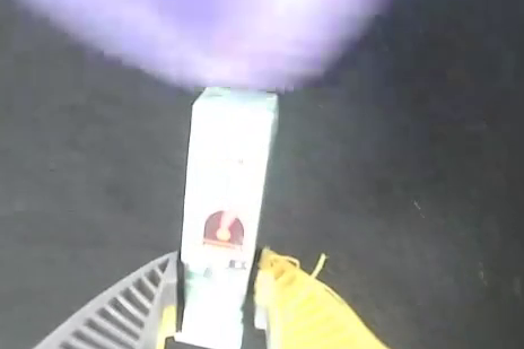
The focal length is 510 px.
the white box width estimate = 1.8 cm
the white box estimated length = 6.7 cm
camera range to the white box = 11.6 cm
